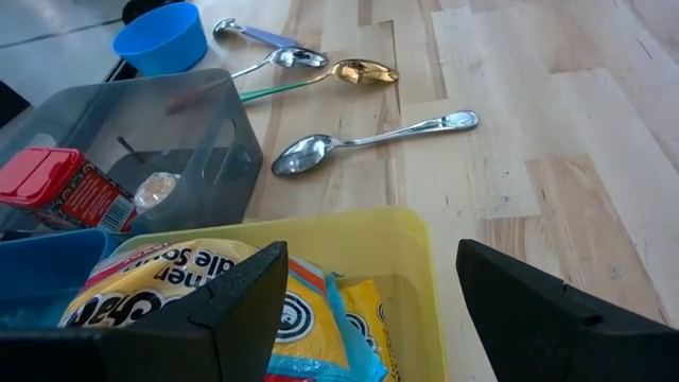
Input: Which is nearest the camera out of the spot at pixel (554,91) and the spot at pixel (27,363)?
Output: spot at pixel (27,363)
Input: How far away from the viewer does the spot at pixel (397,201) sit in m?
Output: 0.255
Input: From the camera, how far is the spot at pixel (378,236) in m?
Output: 0.194
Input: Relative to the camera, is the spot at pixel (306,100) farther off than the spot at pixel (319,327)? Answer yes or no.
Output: Yes.
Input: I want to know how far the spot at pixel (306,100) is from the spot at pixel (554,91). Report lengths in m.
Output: 0.225
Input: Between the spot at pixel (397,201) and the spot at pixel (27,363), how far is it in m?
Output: 0.231
